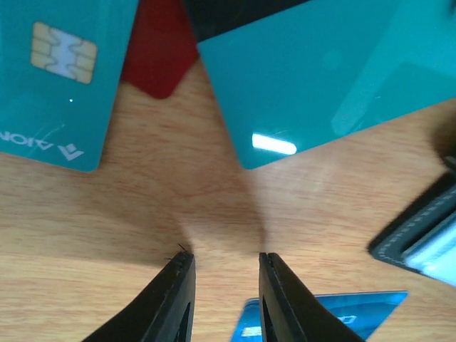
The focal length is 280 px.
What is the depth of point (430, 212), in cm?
9.5
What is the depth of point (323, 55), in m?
0.061
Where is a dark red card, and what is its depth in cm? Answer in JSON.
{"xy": [162, 53], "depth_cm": 5.7}
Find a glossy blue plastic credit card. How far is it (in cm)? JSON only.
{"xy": [64, 46], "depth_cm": 5.3}
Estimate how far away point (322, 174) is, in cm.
8.4
